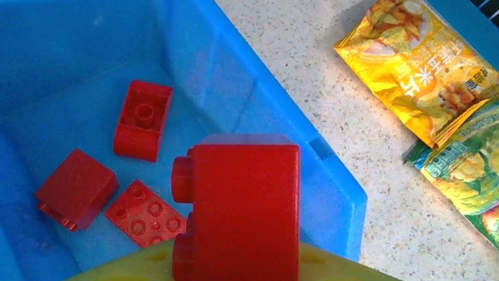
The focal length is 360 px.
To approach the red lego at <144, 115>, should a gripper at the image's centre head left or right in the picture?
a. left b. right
a.
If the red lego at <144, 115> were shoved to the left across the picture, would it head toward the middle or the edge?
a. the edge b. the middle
a.
